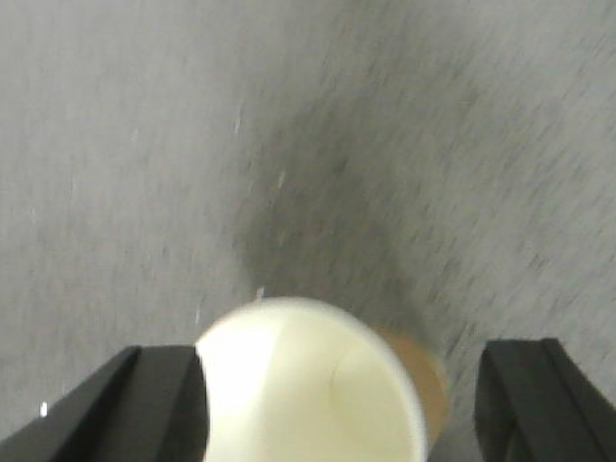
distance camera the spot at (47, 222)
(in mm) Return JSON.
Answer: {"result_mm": 445}
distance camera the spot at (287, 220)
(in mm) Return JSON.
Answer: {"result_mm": 377}
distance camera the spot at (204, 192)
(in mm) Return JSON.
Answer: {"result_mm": 401}
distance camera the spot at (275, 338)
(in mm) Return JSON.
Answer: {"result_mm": 242}
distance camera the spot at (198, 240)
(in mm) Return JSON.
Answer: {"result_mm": 398}
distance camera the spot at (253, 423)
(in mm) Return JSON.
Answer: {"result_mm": 252}
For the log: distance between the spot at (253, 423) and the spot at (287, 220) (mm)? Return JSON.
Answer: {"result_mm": 148}
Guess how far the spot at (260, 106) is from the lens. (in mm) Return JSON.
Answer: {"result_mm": 396}
